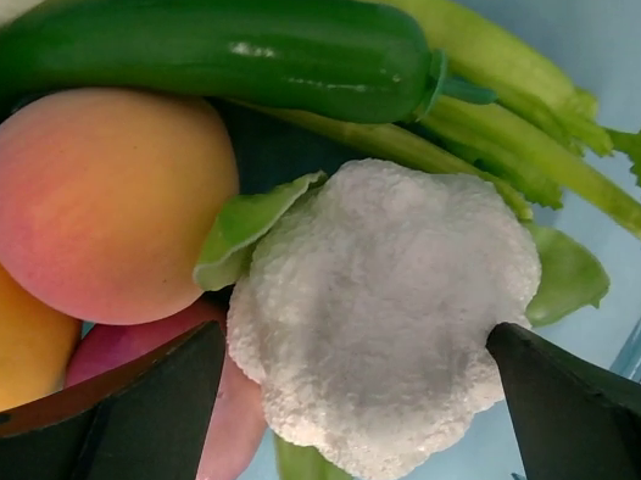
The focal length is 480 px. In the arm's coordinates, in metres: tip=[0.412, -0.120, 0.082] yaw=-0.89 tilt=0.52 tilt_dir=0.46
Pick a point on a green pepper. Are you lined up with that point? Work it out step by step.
Green pepper: pixel (330, 55)
Going straight down, the gripper lands at: (362, 337)
Gap right in the picture: about -0.009 m
Gap up in the picture: about 0.082 m
Picture right, in the arm's axes = (cos(yaw), sin(yaw)) = (cos(-0.89), sin(-0.89)) = (0.629, -0.777)
Picture up, in the arm's axes = (-sin(yaw), cos(yaw)) = (0.777, 0.629)
Move = gap right * picture right + gap up * picture up = -0.009 * (0.629, -0.777) + 0.082 * (0.777, 0.629) = (0.058, 0.059) m
Goal = tip + move = (0.412, -0.120) + (0.058, 0.059) = (0.470, -0.061) m
Distance to move = sqrt(0.058^2 + 0.059^2) = 0.083 m
Lined up (within 0.02 m)? 0.083 >= 0.02, so no
